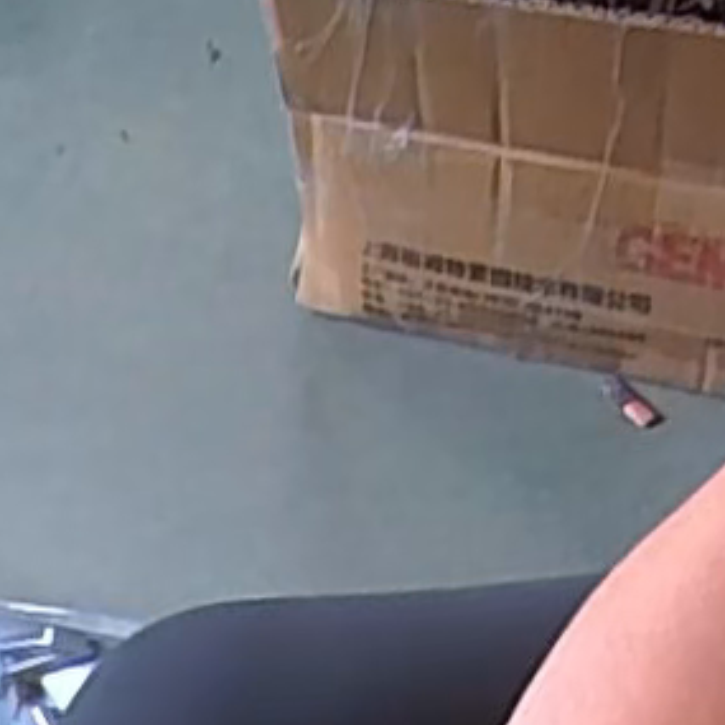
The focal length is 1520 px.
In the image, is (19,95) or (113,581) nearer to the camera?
(113,581)

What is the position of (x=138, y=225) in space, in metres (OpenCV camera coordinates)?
(-0.141, -0.086, 0.952)

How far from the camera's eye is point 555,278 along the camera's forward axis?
786 millimetres

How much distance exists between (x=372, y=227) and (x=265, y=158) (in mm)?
205

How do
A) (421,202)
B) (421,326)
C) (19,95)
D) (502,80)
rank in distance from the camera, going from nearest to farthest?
(502,80), (421,202), (421,326), (19,95)

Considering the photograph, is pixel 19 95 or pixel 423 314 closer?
pixel 423 314

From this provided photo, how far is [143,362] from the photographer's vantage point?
2.920ft

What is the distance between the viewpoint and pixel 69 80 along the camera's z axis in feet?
3.387

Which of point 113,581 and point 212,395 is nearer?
point 113,581

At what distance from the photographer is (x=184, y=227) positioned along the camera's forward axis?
3.143 feet

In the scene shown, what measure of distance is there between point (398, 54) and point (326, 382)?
24.4 cm

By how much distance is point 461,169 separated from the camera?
2.462 ft

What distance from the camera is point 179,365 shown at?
0.888 meters

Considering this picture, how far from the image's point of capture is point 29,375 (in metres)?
0.875

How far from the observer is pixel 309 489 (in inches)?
32.75

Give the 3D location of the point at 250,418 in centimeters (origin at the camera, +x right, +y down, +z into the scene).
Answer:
(-6.4, 3.2, 86.7)

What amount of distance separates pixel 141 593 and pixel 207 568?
36 mm

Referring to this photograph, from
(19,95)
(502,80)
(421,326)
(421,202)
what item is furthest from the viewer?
(19,95)

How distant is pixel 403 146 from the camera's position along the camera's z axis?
0.747 meters

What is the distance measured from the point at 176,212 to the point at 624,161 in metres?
0.349

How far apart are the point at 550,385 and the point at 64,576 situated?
0.285 m

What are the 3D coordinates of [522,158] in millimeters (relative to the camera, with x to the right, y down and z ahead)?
(78, -99, 732)

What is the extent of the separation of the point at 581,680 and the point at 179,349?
59.6 centimetres
